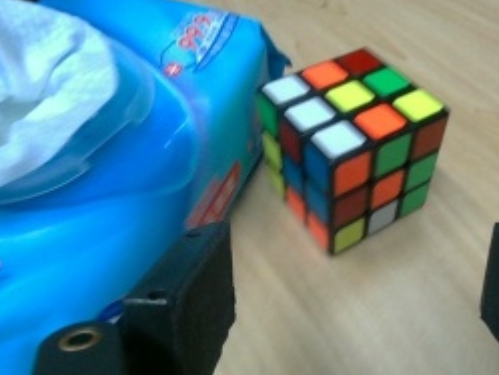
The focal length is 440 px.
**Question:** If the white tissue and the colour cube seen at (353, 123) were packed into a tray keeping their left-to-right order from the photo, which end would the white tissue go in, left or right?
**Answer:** Left.

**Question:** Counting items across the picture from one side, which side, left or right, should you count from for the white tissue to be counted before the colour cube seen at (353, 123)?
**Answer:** Left.

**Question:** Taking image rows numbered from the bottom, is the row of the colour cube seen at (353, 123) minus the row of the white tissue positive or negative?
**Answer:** Negative.

